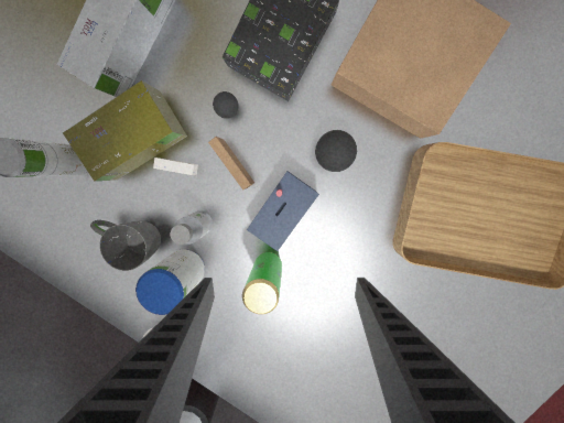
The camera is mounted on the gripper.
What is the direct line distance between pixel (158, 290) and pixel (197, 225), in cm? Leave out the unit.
11.2
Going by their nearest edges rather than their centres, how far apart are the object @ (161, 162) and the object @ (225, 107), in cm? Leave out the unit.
9.1
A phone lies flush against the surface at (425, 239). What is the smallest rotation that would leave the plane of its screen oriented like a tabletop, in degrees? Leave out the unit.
0
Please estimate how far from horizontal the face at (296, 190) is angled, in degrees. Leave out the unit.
0
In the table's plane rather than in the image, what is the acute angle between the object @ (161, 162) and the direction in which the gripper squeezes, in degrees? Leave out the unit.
10
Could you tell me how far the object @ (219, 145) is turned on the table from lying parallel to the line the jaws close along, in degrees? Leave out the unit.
55
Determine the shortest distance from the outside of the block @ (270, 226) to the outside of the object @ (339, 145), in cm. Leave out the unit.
3.8
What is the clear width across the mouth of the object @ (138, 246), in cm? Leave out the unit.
7.6
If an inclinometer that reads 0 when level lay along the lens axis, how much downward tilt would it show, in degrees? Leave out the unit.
81
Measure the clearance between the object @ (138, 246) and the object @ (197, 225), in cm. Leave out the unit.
5.2
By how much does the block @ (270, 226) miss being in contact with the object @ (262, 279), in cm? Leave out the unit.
2.2
